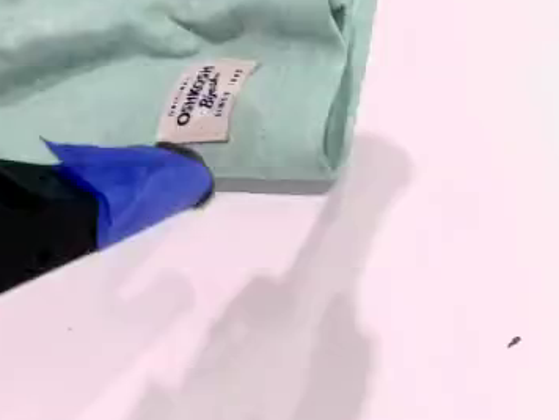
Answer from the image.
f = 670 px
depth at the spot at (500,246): 13.2 cm
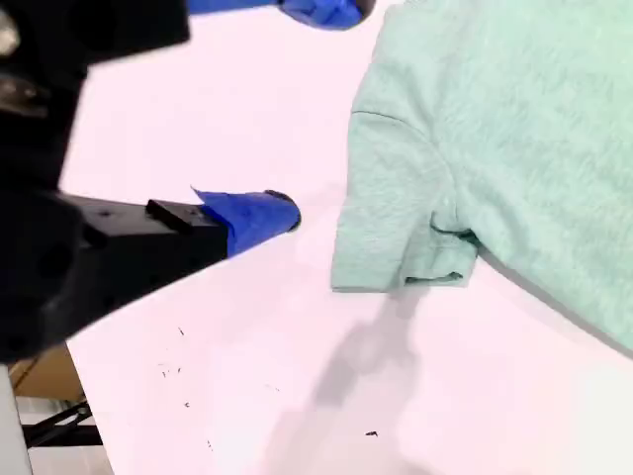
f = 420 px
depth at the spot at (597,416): 11.8 cm
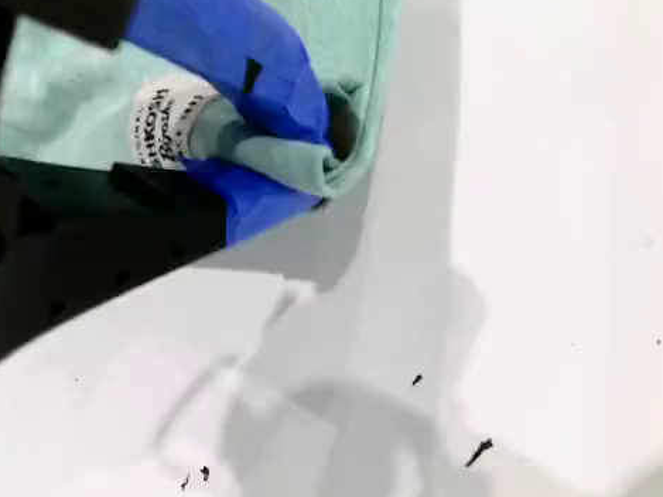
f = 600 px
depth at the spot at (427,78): 12.8 cm
